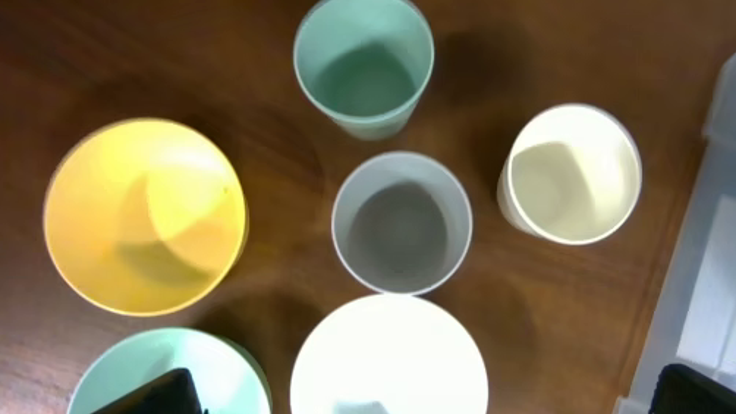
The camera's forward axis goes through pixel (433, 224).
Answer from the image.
What is the position of the mint cup relative to the gripper's fingertip point, as x, y, z in centimetres with camera axes x right, y down, z forward?
Answer:
(-4.4, -15.3, 21.6)
